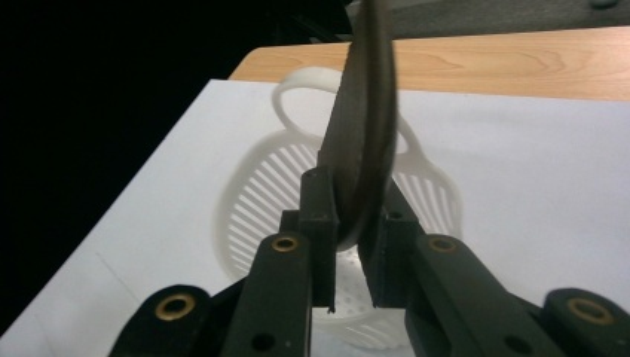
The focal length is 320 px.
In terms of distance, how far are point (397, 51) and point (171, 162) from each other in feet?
1.070

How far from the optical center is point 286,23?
1353mm

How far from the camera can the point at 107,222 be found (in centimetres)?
43.5

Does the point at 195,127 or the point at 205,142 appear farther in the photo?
the point at 195,127

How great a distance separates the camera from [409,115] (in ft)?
0.956

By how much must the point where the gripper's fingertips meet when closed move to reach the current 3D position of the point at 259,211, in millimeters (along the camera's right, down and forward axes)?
(-47, 17, 114)

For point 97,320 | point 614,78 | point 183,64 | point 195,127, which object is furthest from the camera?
point 183,64

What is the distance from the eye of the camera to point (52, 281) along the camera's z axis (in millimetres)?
417

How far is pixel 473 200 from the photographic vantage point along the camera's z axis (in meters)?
0.223

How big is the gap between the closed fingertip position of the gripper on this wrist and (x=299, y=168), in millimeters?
122

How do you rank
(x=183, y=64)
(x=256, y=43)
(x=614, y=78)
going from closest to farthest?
1. (x=614, y=78)
2. (x=183, y=64)
3. (x=256, y=43)

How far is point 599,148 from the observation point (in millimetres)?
203

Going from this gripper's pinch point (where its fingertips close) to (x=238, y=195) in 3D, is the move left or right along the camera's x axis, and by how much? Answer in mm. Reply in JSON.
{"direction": "left", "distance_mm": 59}

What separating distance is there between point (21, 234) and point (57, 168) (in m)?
0.186

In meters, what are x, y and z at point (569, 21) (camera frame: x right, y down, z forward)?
(0.793, -0.486, 0.996)

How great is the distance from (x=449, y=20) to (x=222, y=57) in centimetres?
87.9

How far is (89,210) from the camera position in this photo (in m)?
0.934

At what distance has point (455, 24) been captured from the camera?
3.991 ft

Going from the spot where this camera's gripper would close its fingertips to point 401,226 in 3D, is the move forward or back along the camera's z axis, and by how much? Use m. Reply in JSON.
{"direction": "back", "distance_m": 0.038}

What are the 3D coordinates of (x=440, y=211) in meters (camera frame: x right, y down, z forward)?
(0.069, 0.019, 0.176)

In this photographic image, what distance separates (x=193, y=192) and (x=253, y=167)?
19.4 cm

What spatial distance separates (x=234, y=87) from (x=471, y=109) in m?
0.338

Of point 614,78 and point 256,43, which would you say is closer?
point 614,78

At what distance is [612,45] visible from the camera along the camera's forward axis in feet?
0.845

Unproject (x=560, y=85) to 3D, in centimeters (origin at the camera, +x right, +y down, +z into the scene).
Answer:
(20.0, -7.5, 26.0)

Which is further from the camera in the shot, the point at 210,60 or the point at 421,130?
the point at 210,60

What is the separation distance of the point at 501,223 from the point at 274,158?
15.5cm
